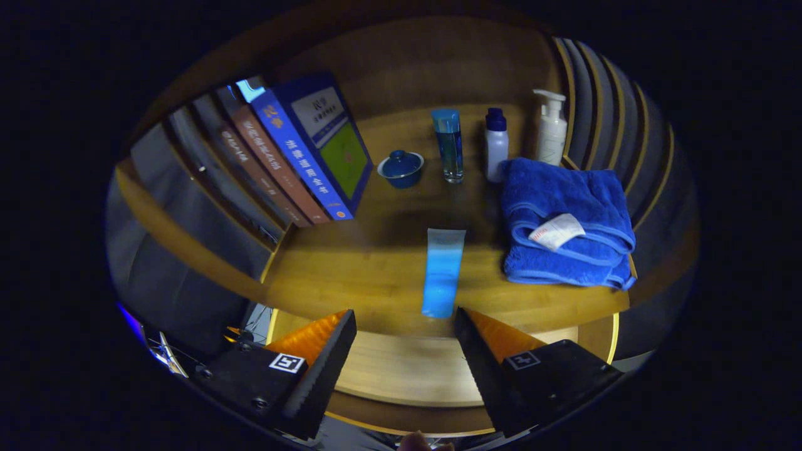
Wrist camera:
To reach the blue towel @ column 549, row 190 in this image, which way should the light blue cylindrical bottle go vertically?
down
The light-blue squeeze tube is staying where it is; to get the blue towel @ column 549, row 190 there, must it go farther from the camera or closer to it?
farther
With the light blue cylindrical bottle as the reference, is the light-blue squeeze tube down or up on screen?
down
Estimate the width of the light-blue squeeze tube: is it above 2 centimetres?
yes
